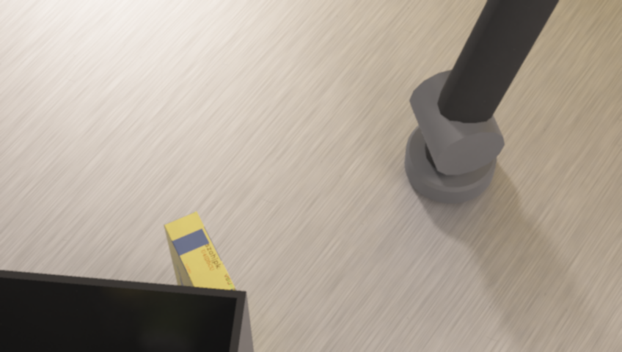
Query: Tell me the distance between point (78, 321) and point (423, 231).
Options: 0.43 metres | 0.18 metres | 0.28 metres
Result: 0.43 metres
Query: depth of point (489, 176)
Options: 0.33 metres | 0.54 metres | 1.46 metres | 0.89 metres
Result: 1.46 metres
Query: Work out how far point (116, 343) is from the camera's viewpoint.
Options: 0.30 metres | 1.30 metres | 0.63 metres
Result: 1.30 metres
Query: How much distance separates the camera from point (78, 321)?
Options: 2.36 metres | 4.42 metres | 1.26 metres
Result: 1.26 metres
Query: From the camera, how far is point (472, 331)?
Options: 4.16 metres | 1.39 metres | 2.40 metres
Result: 1.39 metres
Query: Estimate depth: point (210, 347).
Options: 1.28 metres | 0.80 metres | 0.50 metres
Result: 1.28 metres
Query: Calculate the distance from point (210, 347) to point (472, 331).
Options: 0.06 metres | 0.14 metres | 0.03 metres | 0.31 metres
Result: 0.31 metres
